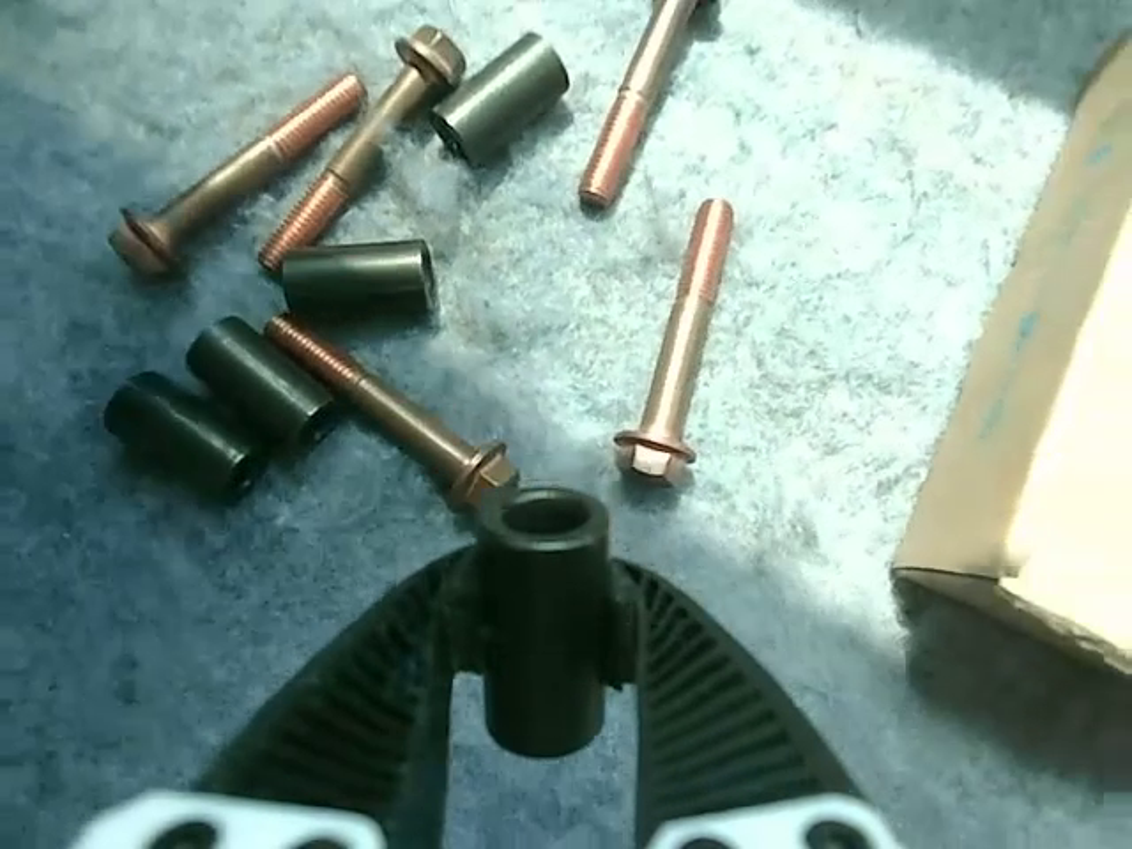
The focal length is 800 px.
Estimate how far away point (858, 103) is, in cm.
21.4
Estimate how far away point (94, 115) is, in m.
0.212
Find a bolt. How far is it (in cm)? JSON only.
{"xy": [147, 243], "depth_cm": 19.1}
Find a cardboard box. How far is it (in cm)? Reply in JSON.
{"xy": [1019, 526], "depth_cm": 14.5}
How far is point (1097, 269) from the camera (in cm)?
15.7
